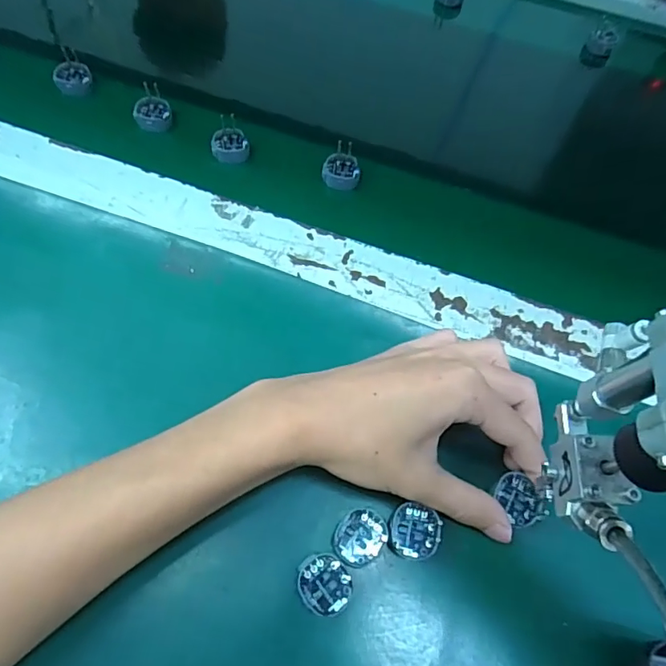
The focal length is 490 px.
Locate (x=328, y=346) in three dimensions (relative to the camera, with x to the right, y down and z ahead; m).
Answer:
(-0.003, 0.008, 0.315)

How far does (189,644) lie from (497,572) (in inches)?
6.22

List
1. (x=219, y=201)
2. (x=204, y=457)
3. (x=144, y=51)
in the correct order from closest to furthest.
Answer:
(x=204, y=457)
(x=219, y=201)
(x=144, y=51)

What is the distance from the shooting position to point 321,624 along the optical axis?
9.61 inches

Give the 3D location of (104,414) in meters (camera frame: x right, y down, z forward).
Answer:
(-0.132, 0.047, 0.286)

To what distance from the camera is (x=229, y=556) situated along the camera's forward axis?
9.89 inches

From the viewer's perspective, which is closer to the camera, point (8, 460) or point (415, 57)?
point (8, 460)

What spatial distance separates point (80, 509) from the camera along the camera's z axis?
0.670 ft

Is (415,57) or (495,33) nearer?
(495,33)

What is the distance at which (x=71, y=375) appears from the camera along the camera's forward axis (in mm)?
292

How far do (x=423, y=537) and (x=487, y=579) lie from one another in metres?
0.040

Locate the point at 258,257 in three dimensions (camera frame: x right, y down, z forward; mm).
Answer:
(-51, -52, 337)

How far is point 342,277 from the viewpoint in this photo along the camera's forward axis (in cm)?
33.7

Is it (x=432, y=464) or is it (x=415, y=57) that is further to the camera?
(x=415, y=57)

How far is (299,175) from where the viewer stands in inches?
15.92

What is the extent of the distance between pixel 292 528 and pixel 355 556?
0.035 metres

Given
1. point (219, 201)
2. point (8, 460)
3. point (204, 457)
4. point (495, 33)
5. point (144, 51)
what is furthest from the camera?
point (144, 51)

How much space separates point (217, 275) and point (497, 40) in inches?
39.06

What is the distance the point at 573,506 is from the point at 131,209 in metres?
0.325

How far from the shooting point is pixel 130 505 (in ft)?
0.689

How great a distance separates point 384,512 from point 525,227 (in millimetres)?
244

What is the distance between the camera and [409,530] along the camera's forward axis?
258 mm

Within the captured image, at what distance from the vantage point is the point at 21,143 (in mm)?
379
